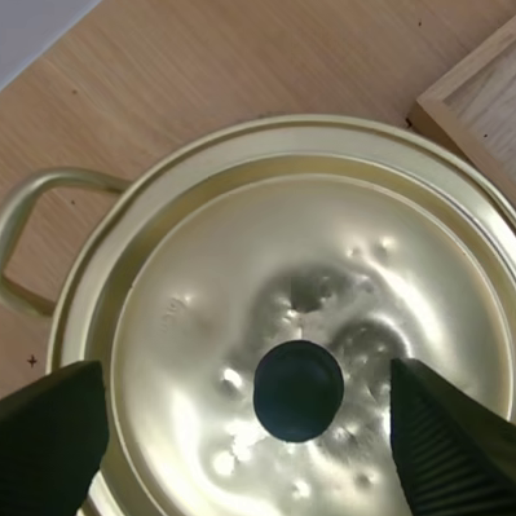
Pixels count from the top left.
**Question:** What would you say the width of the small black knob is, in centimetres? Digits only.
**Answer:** 2.4

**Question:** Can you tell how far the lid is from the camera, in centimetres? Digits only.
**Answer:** 16.4

